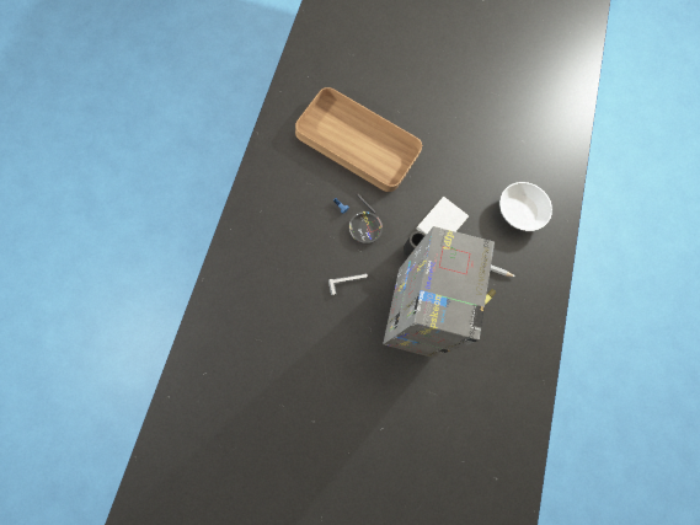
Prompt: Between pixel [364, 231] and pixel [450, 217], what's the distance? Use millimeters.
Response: Approximately 149 mm

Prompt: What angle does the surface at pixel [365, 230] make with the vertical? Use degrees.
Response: Approximately 90°

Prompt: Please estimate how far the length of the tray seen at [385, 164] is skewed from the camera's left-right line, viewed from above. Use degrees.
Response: Approximately 32°

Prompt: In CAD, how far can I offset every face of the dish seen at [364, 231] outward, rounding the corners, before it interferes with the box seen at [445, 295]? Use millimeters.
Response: Approximately 60 mm

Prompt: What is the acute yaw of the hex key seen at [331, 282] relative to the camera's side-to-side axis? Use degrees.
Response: Approximately 12°

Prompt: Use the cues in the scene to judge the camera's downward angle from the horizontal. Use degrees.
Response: Approximately 72°

